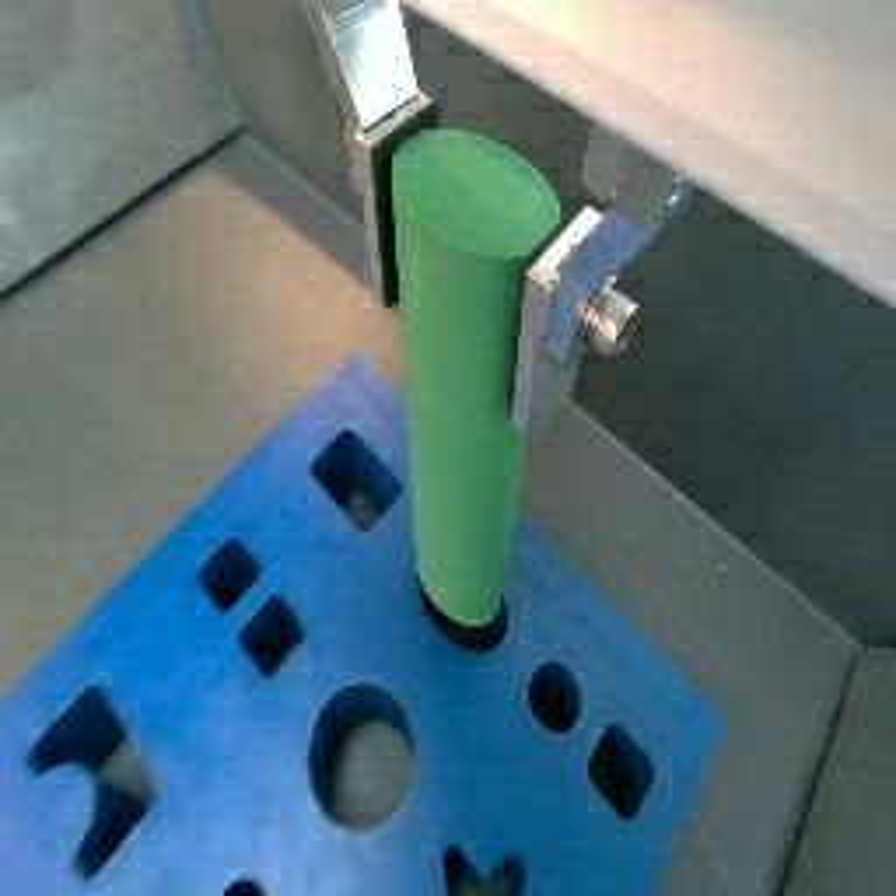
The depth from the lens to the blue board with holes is two hundred twenty-three millimetres.
